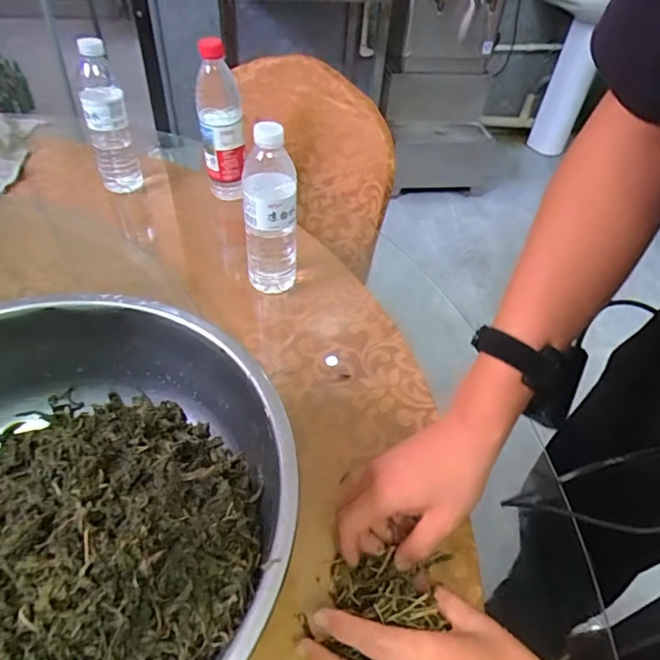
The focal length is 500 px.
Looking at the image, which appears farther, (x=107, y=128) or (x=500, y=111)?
(x=500, y=111)

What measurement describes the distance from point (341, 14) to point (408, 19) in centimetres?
23.4

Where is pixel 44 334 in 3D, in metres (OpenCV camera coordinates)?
(-0.248, 0.004, 0.432)

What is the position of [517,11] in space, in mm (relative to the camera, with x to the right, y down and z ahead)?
(777, -1318, 2061)

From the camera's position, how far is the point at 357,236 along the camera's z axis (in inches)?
33.26

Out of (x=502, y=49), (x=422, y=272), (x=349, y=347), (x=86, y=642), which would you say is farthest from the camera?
(x=502, y=49)

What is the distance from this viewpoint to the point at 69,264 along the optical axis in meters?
0.683

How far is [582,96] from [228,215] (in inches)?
85.47

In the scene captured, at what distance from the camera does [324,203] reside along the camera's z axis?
0.851m

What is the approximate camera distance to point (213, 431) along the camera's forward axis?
45.0 cm

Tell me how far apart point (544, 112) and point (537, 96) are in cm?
14.2

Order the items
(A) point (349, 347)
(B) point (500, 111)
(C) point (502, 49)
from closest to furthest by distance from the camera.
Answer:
(A) point (349, 347)
(C) point (502, 49)
(B) point (500, 111)

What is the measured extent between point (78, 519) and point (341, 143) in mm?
651

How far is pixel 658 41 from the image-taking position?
0.876 feet

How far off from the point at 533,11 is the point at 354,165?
6.264 ft

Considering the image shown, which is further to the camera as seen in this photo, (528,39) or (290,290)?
(528,39)

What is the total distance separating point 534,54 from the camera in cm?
229.8

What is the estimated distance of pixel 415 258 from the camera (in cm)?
194.6

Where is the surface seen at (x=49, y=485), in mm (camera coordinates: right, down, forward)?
(-210, 116, 372)

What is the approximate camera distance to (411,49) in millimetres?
1783

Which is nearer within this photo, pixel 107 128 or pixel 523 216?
pixel 107 128

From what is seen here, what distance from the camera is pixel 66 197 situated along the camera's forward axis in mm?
793

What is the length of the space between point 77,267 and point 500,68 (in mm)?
2192
